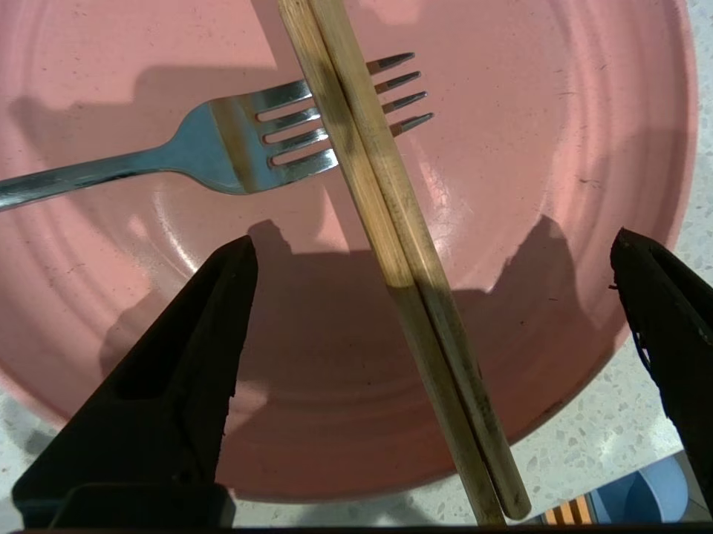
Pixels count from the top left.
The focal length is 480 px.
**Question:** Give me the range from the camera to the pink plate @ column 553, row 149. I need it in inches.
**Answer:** 5.8 inches

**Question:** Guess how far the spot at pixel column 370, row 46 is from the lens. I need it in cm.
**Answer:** 14.3 centimetres

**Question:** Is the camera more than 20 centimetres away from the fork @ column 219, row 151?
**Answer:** No

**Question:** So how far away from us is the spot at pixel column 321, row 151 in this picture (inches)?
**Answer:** 5.6 inches

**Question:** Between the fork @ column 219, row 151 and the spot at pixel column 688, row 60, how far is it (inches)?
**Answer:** 5.2 inches

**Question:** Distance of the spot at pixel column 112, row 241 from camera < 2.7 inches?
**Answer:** No

